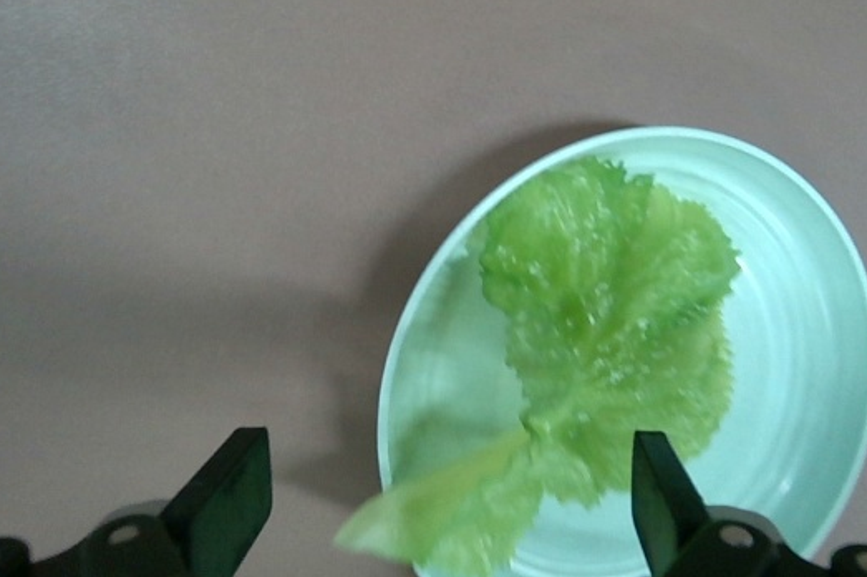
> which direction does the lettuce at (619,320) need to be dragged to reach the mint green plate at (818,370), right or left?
Right
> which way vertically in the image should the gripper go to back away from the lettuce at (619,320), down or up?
Down
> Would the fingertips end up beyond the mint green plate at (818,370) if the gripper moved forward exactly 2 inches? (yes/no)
No
